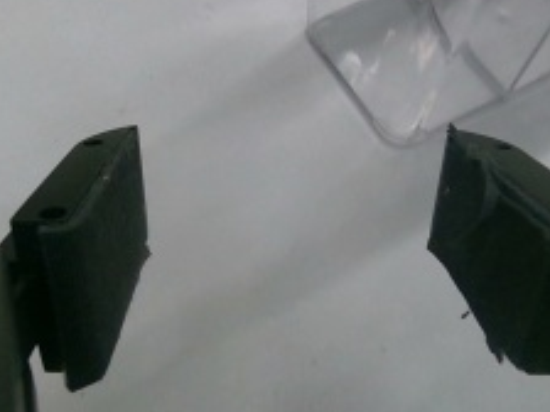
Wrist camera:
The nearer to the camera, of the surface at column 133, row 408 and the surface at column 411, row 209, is the surface at column 133, row 408.
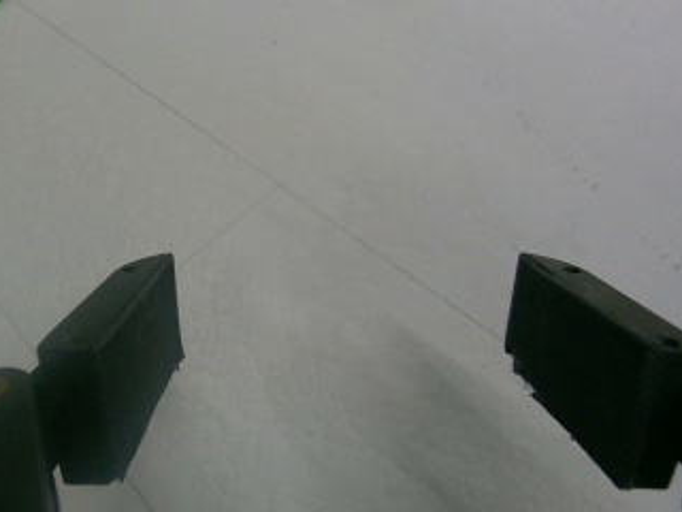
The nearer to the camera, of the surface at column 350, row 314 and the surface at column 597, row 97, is the surface at column 350, row 314.
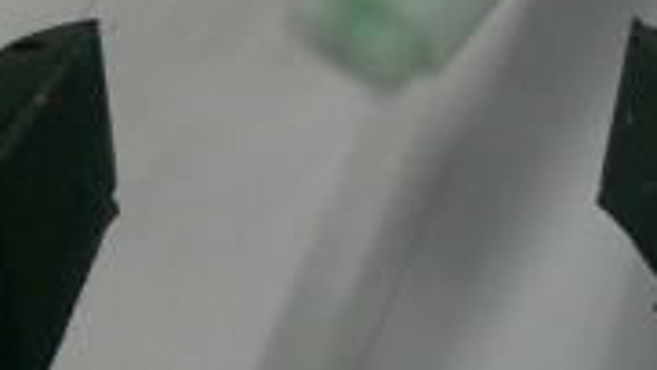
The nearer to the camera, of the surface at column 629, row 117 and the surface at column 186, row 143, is the surface at column 629, row 117.
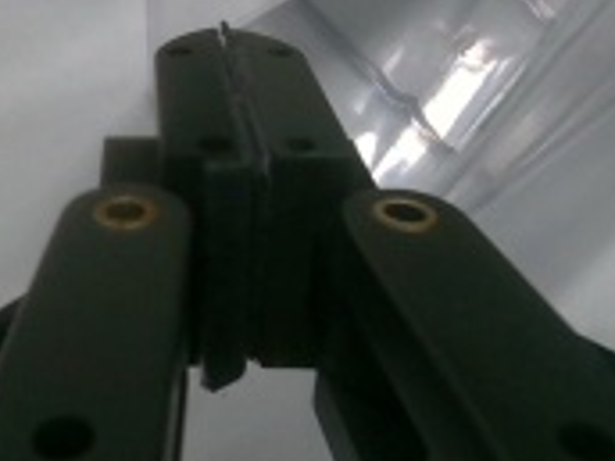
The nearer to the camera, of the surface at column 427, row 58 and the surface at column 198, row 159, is the surface at column 198, row 159.
